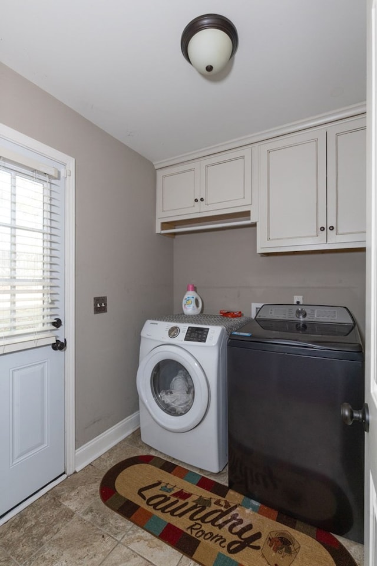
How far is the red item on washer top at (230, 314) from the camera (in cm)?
233.0
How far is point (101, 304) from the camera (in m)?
1.976
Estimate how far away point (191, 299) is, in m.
2.436
